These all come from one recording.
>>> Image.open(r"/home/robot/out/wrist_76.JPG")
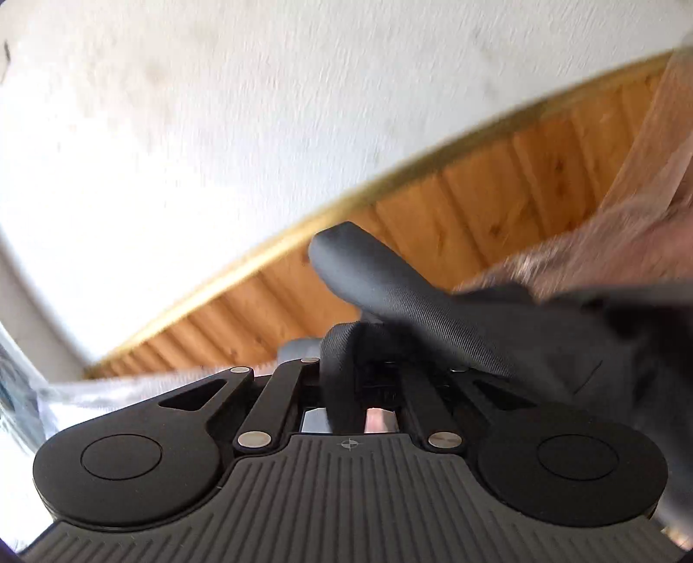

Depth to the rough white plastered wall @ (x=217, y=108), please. Approximately 31.3 centimeters.
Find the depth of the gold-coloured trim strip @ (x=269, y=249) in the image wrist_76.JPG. Approximately 40.4 centimeters.
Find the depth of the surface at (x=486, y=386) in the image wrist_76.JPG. Approximately 7.9 centimeters.
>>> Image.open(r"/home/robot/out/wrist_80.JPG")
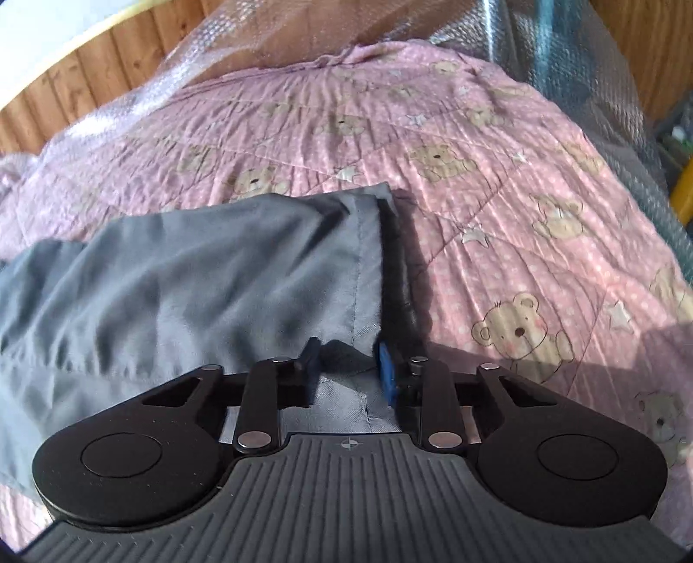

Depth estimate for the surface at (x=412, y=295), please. Approximately 18.8 centimeters.
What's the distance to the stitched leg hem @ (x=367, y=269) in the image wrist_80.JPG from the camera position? Approximately 16.5 centimeters.
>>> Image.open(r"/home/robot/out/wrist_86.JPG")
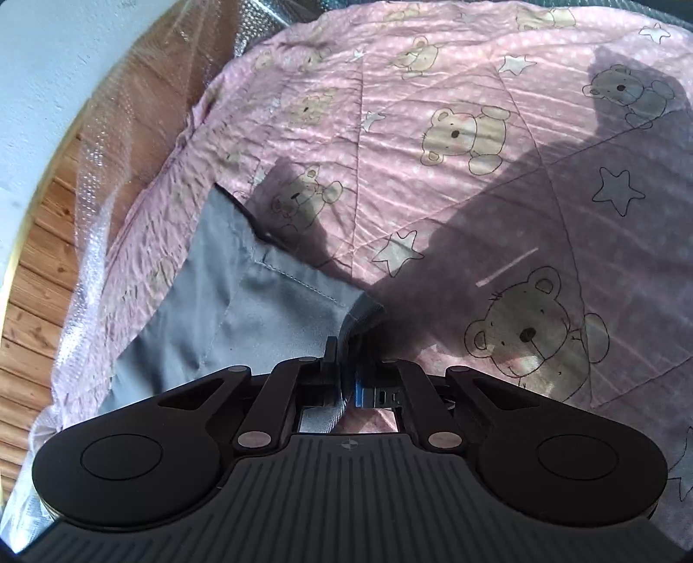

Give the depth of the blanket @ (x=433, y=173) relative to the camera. Approximately 16.5 centimeters.
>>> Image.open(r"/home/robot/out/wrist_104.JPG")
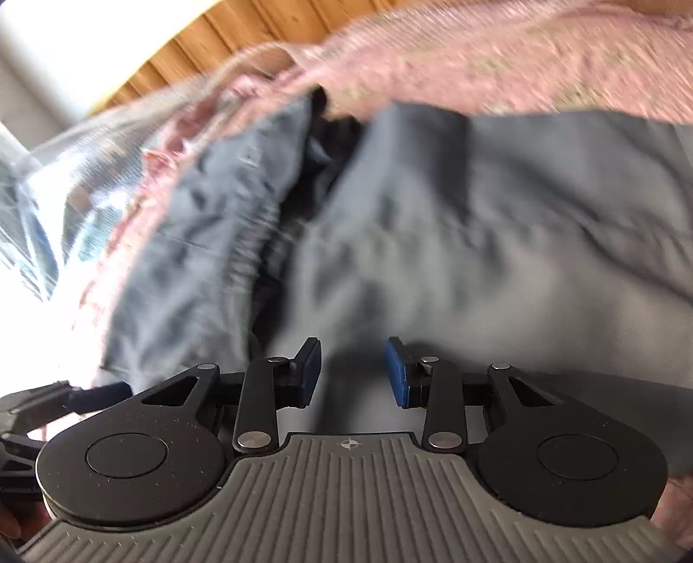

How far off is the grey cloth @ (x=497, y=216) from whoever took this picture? Approximately 16.2 centimeters.
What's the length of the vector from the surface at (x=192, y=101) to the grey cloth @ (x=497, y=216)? Approximately 57.6 centimeters.
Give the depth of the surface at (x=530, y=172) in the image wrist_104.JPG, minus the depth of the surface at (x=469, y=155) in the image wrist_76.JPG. -14.8 centimeters.
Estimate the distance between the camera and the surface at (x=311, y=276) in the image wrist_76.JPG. Approximately 41.5 centimeters.
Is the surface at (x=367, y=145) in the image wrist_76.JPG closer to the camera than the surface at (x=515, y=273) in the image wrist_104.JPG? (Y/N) N.
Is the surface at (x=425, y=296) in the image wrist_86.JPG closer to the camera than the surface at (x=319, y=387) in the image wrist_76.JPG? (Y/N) N.
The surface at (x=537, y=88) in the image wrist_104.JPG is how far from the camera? Approximately 21.2 centimeters.
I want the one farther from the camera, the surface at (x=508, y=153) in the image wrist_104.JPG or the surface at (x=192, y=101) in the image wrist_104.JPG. The surface at (x=192, y=101) in the image wrist_104.JPG.
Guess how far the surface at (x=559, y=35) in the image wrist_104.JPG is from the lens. Approximately 24.3 centimeters.
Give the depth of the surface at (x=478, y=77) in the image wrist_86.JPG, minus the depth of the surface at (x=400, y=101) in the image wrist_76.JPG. -12.6 centimeters.
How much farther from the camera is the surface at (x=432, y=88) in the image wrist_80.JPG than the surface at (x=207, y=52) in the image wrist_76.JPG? 11.0 centimeters.
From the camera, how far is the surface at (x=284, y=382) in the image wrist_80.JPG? Approximately 9.0 centimeters.
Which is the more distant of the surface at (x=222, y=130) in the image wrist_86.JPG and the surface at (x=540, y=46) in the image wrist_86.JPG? The surface at (x=222, y=130) in the image wrist_86.JPG.
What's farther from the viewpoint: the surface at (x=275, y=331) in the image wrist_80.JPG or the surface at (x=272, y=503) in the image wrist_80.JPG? The surface at (x=275, y=331) in the image wrist_80.JPG.
